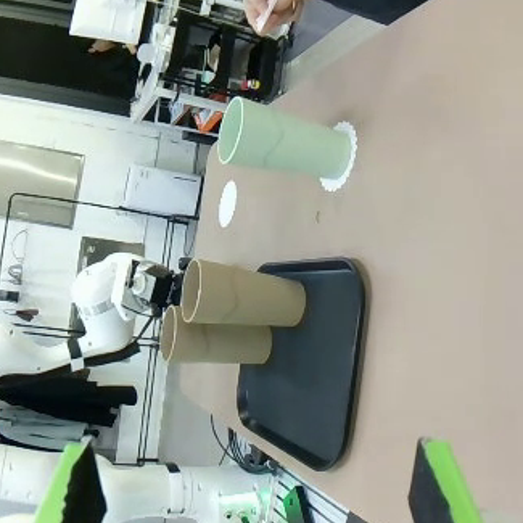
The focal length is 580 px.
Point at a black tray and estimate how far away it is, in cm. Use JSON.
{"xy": [295, 399], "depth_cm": 78.6}
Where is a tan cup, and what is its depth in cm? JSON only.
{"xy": [219, 292], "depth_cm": 74.0}
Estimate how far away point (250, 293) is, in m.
0.760
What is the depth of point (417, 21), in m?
0.609
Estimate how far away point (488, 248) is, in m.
0.481
